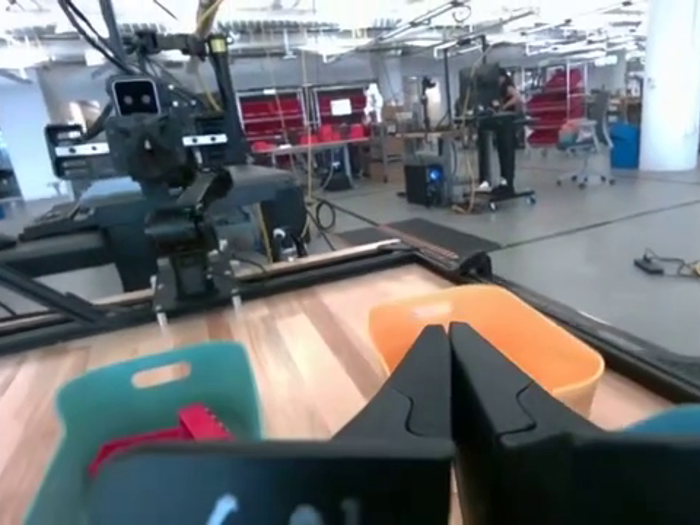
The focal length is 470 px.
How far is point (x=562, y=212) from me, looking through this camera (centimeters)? 429.0cm
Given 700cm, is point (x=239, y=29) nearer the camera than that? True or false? True
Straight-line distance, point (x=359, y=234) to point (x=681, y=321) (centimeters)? 261.5cm
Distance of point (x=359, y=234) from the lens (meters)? 4.197m
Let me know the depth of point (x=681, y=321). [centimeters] 213.3cm
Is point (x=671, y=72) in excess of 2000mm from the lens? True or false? True
